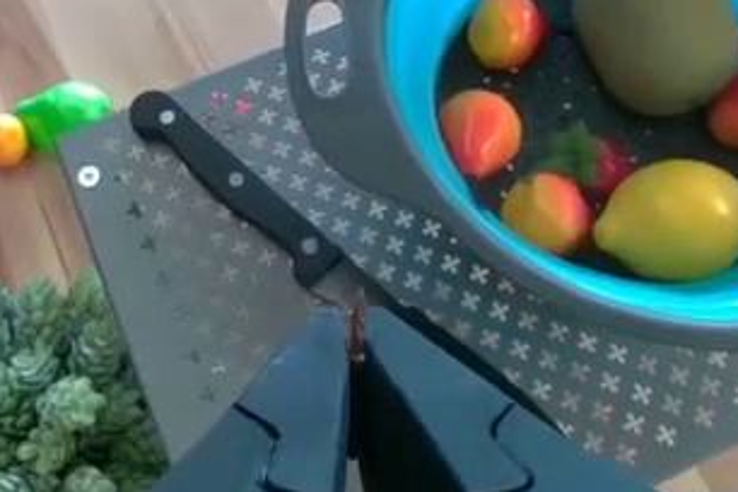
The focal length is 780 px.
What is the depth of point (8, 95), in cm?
49.1
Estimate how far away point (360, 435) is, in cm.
9.1
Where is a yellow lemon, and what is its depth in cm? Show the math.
Position in the image: (683, 215)
Endpoints: (623, 183), (737, 259)
Size in the image = √((737 - 623)² + (259 - 183)²) = 137 px
True size ≈ 4.4 cm
Depth = focal length · true size / size in the image = 780 · 4.4 / 137 = 25.1 cm
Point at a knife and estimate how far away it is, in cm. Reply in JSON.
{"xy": [329, 273], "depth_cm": 29.4}
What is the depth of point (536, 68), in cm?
31.7
